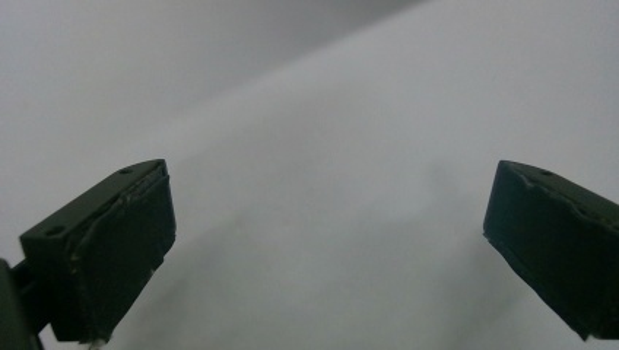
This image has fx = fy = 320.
In camera coordinates, point (438, 35) has a depth of 16 centimeters.
In camera coordinates, point (159, 222) has a depth of 8 centimeters.
The vector from point (418, 102) to point (199, 299) has a length of 12 centimeters.
The real-world distance between point (302, 83) and point (545, 156) is approximately 11 centimeters.
The camera sees point (282, 75) at a depth of 15 centimeters.
